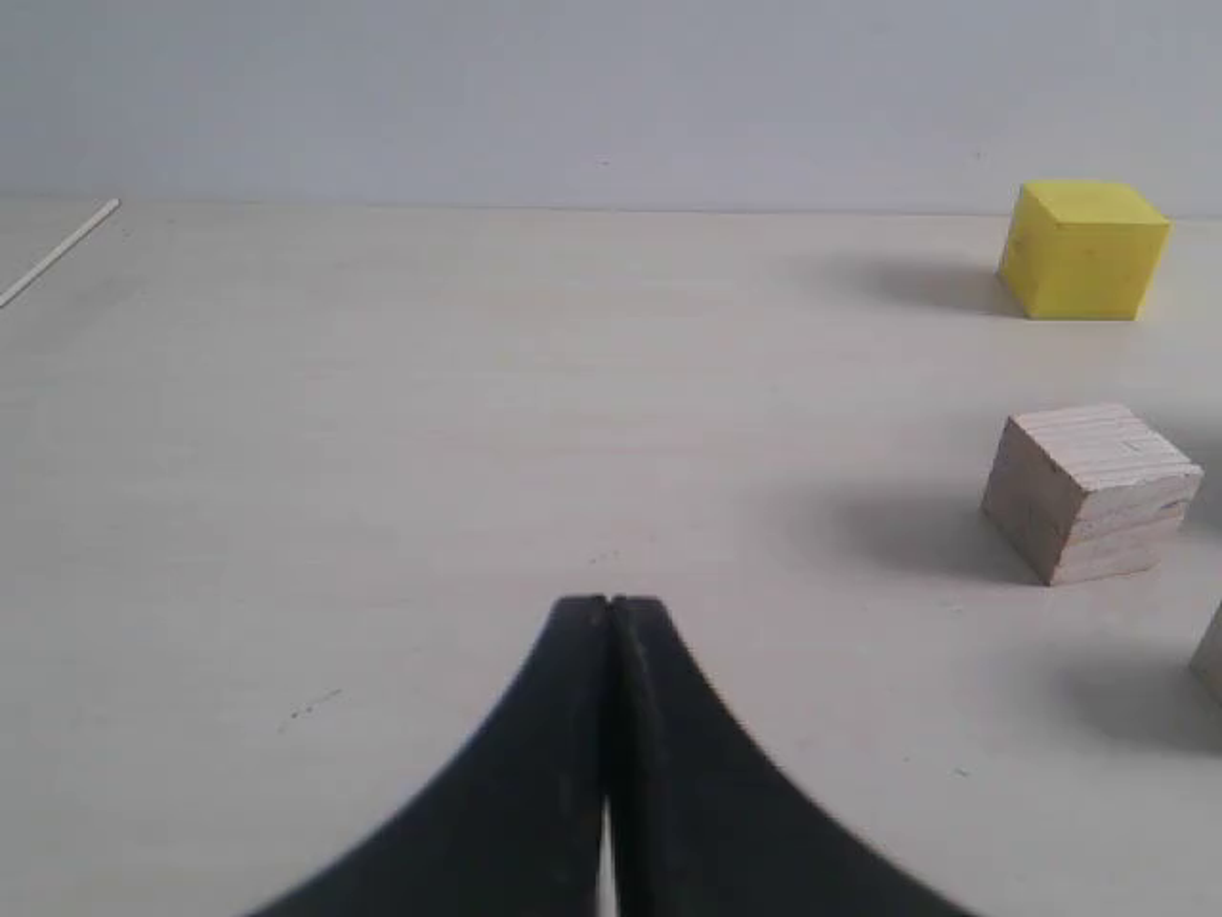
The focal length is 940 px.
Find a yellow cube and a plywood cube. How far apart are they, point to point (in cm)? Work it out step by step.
Yellow cube: at (1081, 249), depth ≈ 51.1 cm
Plywood cube: at (1089, 493), depth ≈ 34.0 cm
Difference in the image plane ≈ 14.4 cm
Depth difference = 51.1 - 34.0 = 17.1 cm
Straight-line distance = √(difference in the image plane² + depth difference²) = √(14.4² + 17.1²) = 22.4 cm
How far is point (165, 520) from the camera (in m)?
0.40
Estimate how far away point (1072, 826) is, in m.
0.29
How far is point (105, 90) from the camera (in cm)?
62.7
